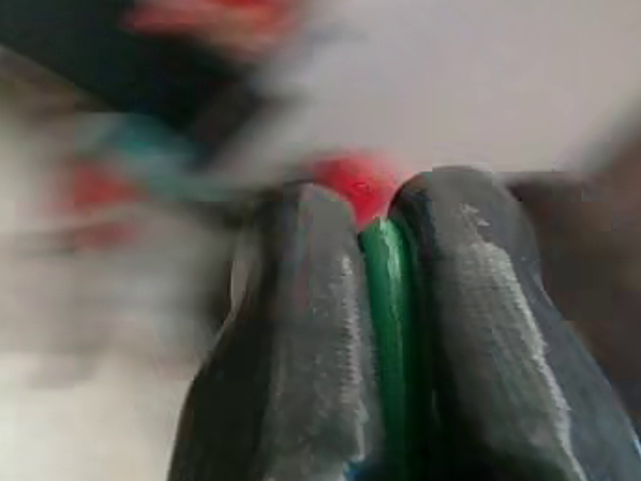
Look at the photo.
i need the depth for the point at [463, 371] 6.3 centimetres.
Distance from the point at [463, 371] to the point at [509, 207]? 2.5 centimetres.
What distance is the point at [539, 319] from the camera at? 6.5 centimetres.
